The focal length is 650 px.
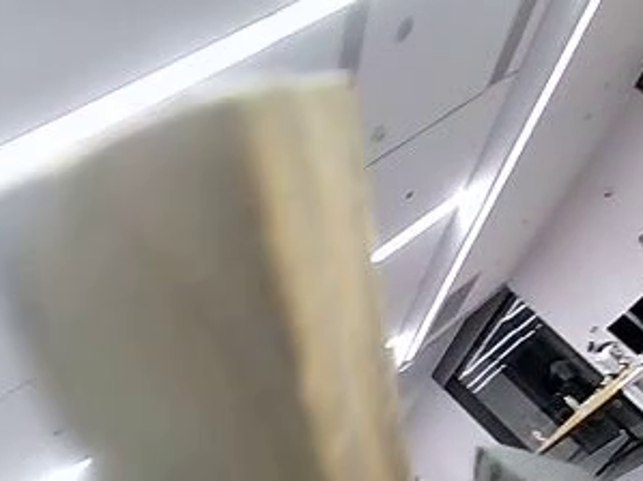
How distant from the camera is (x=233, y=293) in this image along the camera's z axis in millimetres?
65

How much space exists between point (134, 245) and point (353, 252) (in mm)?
24

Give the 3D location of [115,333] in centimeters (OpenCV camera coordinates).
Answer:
(-2.1, 1.0, 6.8)

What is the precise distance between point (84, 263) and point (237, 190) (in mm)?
17

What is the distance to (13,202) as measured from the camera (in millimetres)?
69

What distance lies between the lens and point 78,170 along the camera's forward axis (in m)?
0.07

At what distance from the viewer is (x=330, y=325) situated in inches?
2.67

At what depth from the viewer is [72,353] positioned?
0.07m

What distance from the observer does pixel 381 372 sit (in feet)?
0.26

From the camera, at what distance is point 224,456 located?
0.07m

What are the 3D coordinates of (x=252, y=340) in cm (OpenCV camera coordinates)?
(-0.7, 1.0, 6.5)

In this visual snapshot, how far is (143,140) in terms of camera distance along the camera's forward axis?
6.8 centimetres

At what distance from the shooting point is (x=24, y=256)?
0.222ft

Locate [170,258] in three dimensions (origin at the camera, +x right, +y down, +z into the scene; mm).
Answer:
(-15, 2, 67)

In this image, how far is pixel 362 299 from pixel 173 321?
0.02 metres
